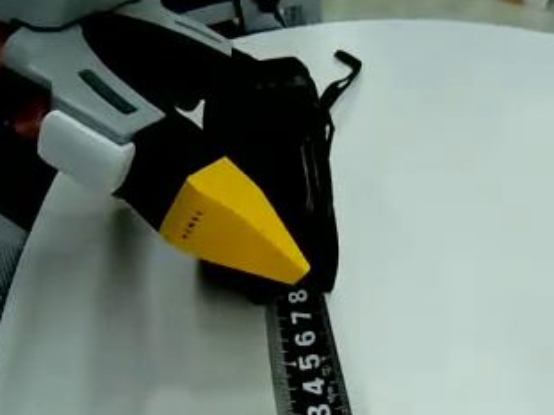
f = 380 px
In this image, the depth of pixel (202,357) is roughly 0.157 m.
In this image, the depth of the blade at (316,387) is roughly 0.111 m.
In this image, the depth of the case at (280,154) is roughly 0.146 m.
